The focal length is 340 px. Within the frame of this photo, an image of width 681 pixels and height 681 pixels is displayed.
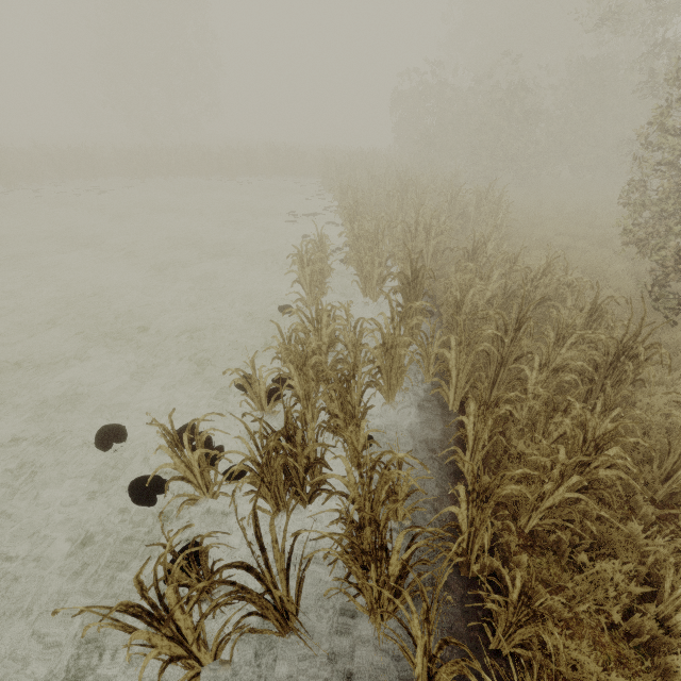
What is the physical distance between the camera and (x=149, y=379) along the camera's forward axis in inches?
267

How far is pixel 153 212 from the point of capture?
16.7 meters

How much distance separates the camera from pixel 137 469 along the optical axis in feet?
16.7

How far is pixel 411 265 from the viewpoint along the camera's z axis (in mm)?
6289

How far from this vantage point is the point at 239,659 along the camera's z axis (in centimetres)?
315

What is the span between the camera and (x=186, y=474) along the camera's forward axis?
12.9 feet

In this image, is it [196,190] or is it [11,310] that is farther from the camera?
[196,190]

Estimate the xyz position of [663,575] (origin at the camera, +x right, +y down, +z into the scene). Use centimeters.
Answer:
(305, 222, 321)

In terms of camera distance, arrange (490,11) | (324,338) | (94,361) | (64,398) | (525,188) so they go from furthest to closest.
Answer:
1. (490,11)
2. (525,188)
3. (94,361)
4. (64,398)
5. (324,338)

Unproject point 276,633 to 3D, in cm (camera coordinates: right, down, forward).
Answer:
(-56, 255, 296)

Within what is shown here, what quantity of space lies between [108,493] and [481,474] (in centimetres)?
494

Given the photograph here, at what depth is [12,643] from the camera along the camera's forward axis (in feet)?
11.2

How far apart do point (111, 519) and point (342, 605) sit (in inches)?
126

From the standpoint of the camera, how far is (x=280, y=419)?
5.67 meters

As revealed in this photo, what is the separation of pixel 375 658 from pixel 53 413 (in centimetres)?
634

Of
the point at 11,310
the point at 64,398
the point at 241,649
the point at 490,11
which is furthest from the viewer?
the point at 490,11

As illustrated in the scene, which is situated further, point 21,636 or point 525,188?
point 525,188

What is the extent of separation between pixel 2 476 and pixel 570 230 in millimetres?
15473

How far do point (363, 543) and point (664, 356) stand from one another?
6.60 m

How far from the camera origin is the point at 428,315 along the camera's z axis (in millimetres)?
6391

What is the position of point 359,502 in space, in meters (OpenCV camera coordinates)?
(0.17, 1.46, 3.06)

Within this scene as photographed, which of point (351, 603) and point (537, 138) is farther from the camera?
point (537, 138)
